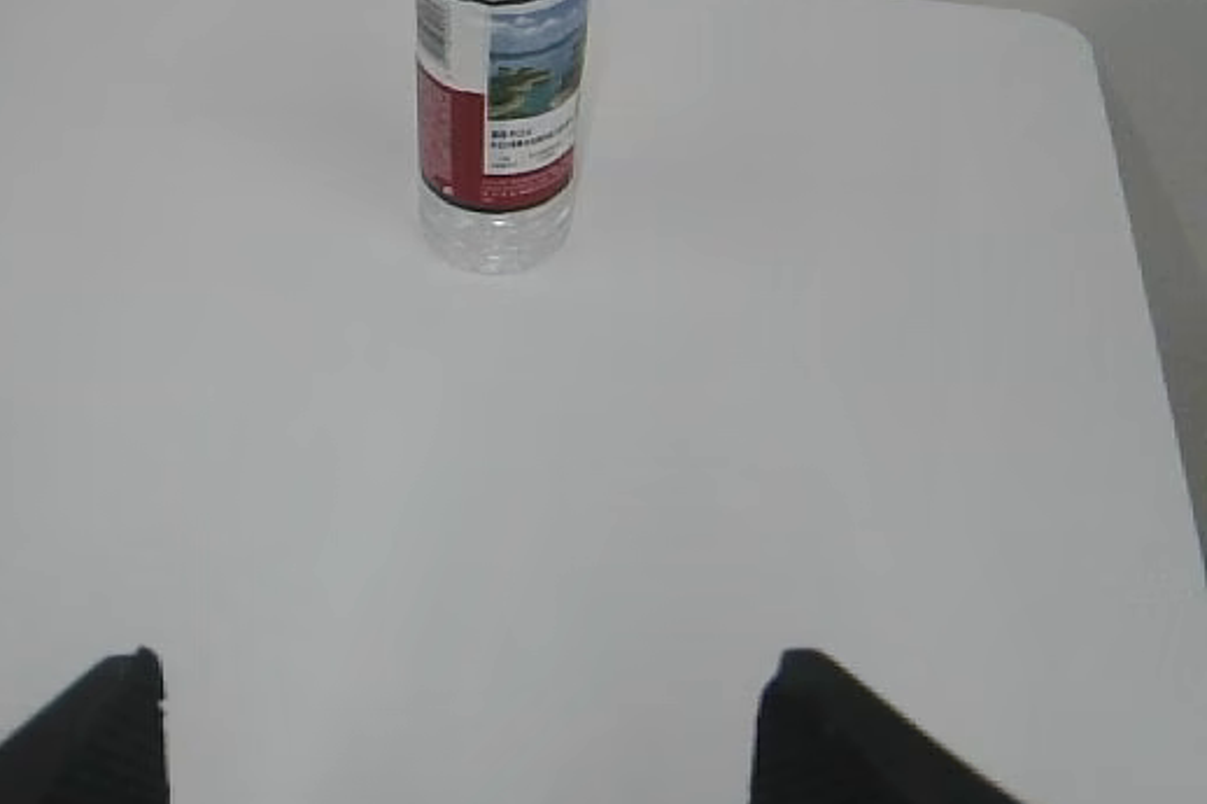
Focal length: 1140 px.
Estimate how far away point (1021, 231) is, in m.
0.487
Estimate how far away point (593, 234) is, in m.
0.483
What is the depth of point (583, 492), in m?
0.402
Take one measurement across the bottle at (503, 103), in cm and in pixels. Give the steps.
Physical size ≈ 5.6 cm
Endpoints: (420, 103), (576, 103)
Size in pixels = 576 - 420 = 156 px
